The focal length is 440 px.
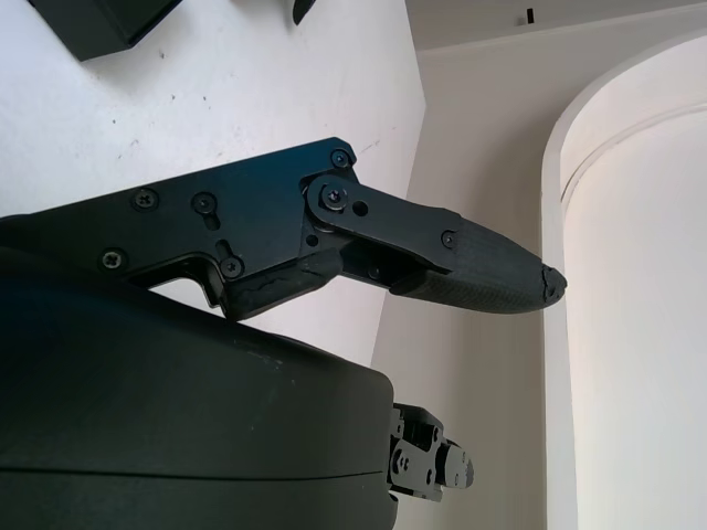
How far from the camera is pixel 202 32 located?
30.8 cm

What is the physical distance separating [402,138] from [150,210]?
2.396 feet

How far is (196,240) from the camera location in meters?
0.076

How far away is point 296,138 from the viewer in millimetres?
433

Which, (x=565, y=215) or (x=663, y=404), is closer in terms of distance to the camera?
(x=663, y=404)

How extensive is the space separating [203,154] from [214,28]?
0.095 metres

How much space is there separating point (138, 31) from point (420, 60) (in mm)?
1362

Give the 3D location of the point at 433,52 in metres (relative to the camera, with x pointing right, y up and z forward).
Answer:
(0.233, 0.702, 1.420)

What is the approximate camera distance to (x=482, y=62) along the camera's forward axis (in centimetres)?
131.9

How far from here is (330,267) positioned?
3.49 inches

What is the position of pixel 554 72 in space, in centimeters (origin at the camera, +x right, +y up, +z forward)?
(53.6, 54.3, 120.8)

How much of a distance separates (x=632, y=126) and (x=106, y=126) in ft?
3.668

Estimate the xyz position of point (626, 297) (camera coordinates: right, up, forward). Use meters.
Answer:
(0.501, -0.060, 0.817)

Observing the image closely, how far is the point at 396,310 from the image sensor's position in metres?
0.959

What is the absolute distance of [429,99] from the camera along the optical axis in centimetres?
130.1

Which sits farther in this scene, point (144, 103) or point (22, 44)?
point (144, 103)

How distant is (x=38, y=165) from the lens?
0.694ft

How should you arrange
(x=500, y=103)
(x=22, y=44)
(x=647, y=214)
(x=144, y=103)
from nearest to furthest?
(x=22, y=44) < (x=144, y=103) < (x=647, y=214) < (x=500, y=103)

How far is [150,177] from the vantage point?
10.80 inches

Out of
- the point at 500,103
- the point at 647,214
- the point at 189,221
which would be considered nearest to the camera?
the point at 189,221

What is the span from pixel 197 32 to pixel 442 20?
4.708ft

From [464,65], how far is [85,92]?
1.309 m

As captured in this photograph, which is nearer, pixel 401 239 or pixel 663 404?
pixel 401 239
